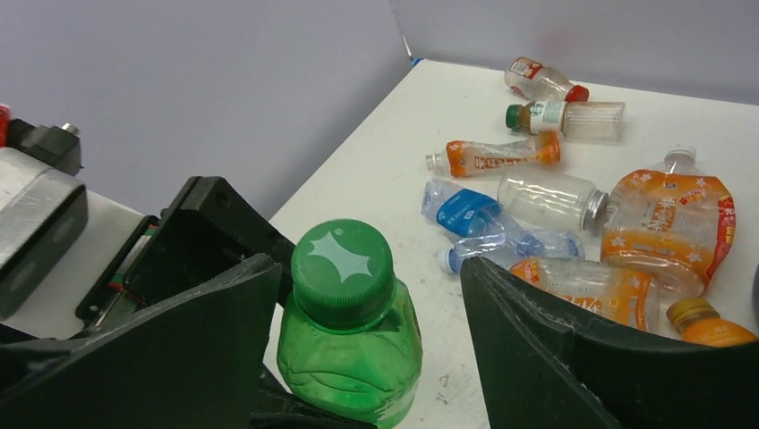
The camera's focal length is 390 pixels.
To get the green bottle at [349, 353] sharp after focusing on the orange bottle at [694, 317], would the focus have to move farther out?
No.

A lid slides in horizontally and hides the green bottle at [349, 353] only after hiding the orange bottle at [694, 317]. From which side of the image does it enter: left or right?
Right.

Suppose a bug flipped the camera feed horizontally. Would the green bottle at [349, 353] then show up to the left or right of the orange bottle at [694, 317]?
Right.

